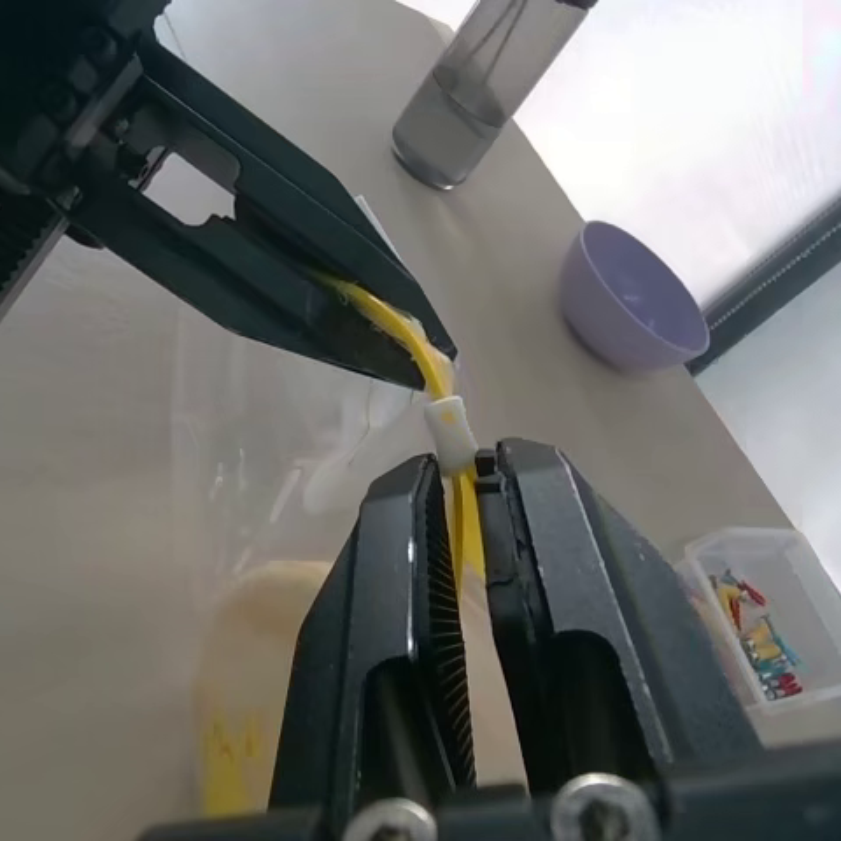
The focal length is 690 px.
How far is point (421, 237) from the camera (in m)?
0.501
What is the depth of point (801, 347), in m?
0.802
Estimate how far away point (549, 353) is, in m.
0.515
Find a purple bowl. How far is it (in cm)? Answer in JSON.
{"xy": [614, 323], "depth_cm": 52.6}
